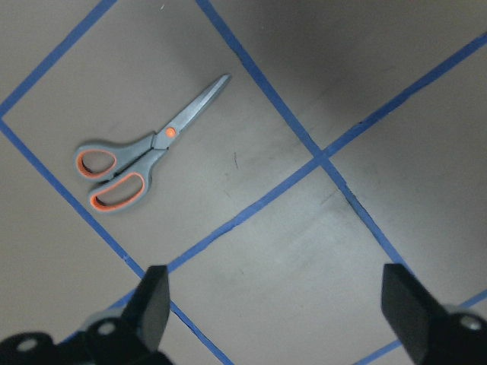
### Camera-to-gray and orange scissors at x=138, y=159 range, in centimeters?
31.9 cm

